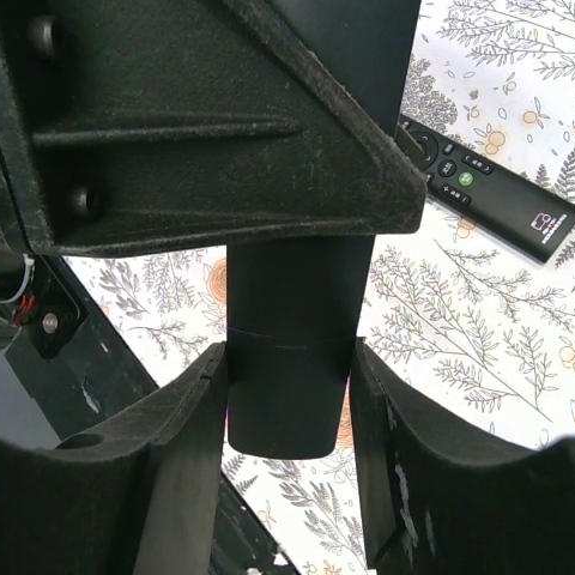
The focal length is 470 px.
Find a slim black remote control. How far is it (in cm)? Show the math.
Position in the image: (492, 197)
Edge pixels: (464, 216), (493, 162)
Apparent size = √((493 − 464)² + (216 − 162)²) = 61 px
Actual size ≈ 3.9 cm
Distance = focal length × actual size / apparent size = 470 × 3.9 / 61 = 30.0 cm
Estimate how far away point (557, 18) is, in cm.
31.1
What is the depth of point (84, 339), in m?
0.457
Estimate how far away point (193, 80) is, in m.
0.088
